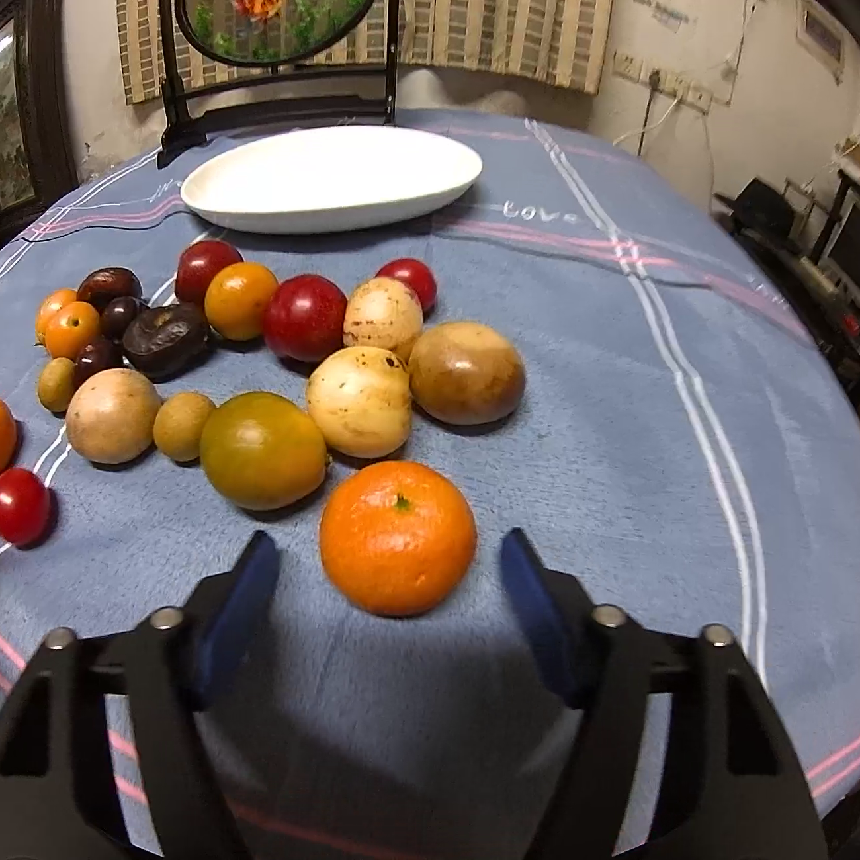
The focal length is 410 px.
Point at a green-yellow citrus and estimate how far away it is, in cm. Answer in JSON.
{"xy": [262, 450], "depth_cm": 11.4}
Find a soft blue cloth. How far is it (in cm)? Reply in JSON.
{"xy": [626, 411], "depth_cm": 16.3}
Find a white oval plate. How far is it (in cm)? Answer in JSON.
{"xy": [328, 176], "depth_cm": 32.2}
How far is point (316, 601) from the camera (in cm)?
11.5
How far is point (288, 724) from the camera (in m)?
0.088
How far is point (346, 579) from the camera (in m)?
0.100
